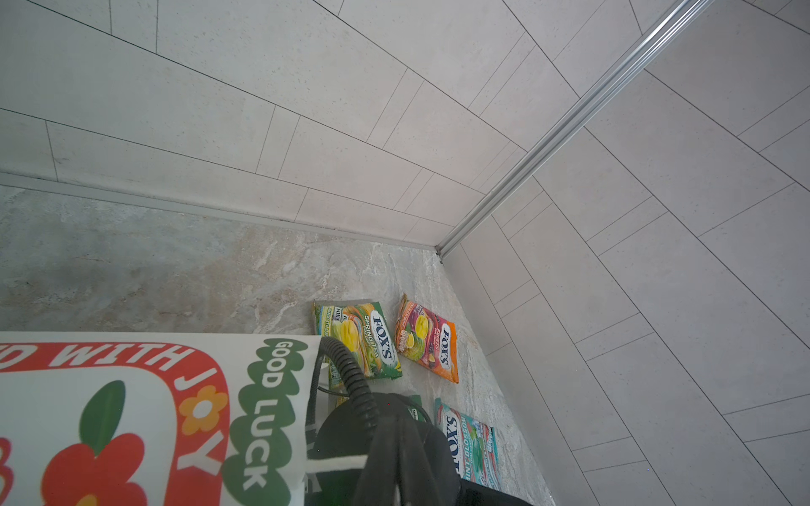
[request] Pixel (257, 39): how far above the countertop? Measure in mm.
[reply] 257 mm
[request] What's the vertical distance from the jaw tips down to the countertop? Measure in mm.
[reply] 322 mm
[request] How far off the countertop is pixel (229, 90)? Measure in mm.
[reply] 185 mm
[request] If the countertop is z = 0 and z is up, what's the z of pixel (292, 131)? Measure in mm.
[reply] 163 mm
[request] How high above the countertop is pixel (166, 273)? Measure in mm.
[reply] 0 mm
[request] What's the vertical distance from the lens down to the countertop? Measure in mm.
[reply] 409 mm
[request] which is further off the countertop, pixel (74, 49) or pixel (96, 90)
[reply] Pixel (74, 49)
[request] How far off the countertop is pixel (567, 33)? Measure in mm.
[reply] 495 mm
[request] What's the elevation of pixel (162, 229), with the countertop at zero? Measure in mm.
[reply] 0 mm
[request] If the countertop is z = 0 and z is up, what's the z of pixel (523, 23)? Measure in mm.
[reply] 458 mm
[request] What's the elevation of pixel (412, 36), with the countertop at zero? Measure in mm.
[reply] 357 mm
